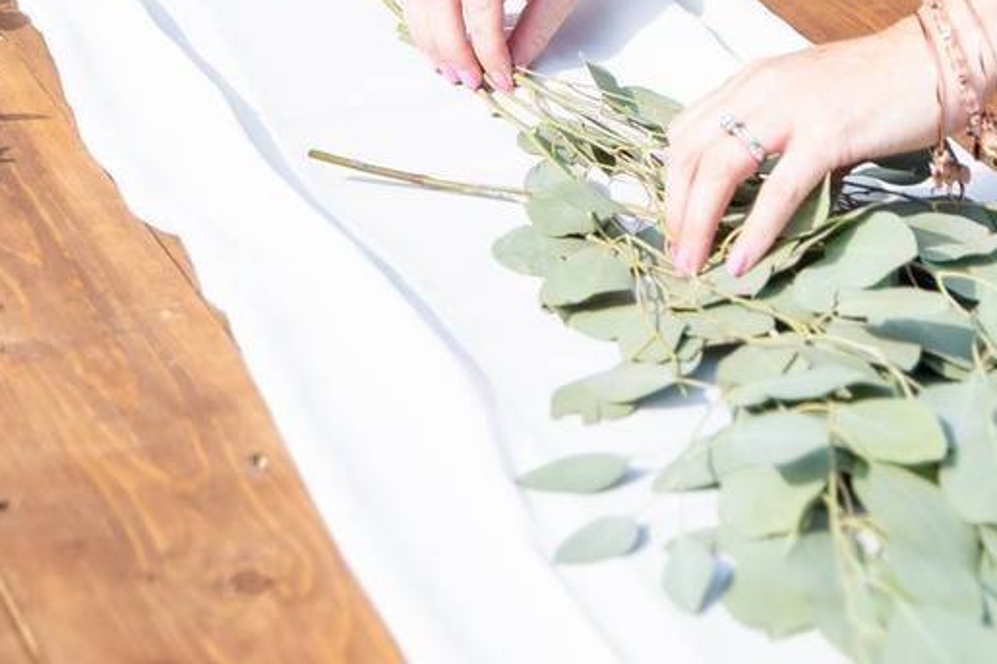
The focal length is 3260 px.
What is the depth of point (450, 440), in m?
1.141
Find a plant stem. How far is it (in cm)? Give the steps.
Location: (421, 179)
Edges: (310, 157), (525, 198)
Apparent size = sqrt((525 - 310)^2 + (198 - 157)^2) = 219 px
Real size ≈ 8.7 cm
Distance = focal length * real size / apparent size = 3260 * 8.7 / 219 = 129.5 cm
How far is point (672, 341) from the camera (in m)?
1.167
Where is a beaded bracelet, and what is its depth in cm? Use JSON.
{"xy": [965, 88], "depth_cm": 123.0}
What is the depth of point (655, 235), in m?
1.243
